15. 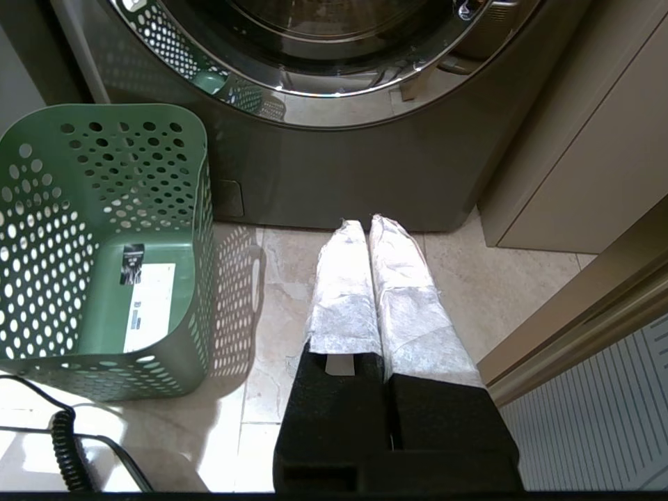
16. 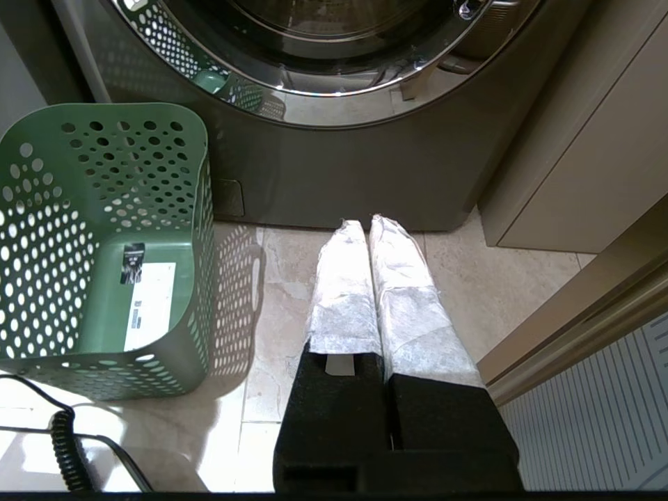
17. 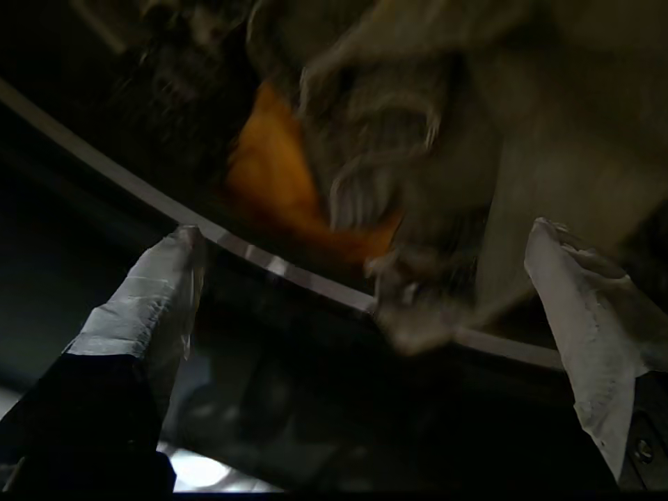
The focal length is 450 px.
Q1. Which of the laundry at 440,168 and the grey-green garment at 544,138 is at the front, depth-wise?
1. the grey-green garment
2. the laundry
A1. 1

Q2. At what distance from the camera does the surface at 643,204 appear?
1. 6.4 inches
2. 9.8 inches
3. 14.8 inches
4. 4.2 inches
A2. 1

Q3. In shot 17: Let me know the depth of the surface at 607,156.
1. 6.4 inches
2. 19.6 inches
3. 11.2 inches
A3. 1

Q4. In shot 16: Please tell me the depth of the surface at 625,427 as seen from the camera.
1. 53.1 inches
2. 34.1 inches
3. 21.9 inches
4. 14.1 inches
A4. 4

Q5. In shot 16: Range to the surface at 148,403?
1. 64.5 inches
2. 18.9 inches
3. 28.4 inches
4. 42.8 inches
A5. 3

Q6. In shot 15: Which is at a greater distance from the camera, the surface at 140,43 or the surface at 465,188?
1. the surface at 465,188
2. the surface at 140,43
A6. 1

